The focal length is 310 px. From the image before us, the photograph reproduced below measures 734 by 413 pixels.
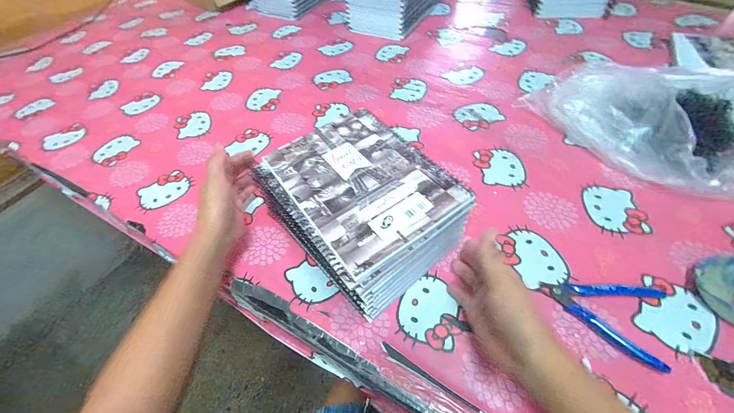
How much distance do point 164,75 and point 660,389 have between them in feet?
3.357

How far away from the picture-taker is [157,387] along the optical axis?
29.7 cm

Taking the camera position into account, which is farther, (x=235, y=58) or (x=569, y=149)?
(x=235, y=58)

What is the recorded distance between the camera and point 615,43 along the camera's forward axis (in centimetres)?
68.2

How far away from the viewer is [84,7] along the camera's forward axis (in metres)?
1.111

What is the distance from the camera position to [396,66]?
70.1 cm

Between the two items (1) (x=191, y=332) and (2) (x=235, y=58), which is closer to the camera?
(1) (x=191, y=332)

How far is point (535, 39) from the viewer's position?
0.716 metres

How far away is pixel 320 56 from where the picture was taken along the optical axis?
759mm

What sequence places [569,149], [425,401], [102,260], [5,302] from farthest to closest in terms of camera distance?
1. [102,260]
2. [5,302]
3. [569,149]
4. [425,401]

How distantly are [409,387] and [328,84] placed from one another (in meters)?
0.588

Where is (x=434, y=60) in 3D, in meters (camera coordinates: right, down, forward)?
(0.151, -0.329, 0.704)

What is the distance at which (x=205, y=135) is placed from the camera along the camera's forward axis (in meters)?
0.605

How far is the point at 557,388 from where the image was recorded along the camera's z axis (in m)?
0.283

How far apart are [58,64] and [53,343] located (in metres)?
1.065

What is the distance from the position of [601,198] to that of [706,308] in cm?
16.2

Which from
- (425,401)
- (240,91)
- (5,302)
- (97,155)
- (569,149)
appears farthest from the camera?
(5,302)

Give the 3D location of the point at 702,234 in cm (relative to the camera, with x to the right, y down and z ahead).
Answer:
(42.0, 3.5, 39.2)

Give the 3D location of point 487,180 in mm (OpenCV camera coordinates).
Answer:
(183, -39, 475)

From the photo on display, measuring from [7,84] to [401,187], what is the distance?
112.6 centimetres

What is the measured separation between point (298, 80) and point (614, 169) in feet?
2.005

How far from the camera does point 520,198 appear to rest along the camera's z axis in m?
0.450

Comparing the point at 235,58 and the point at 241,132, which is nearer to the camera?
the point at 241,132
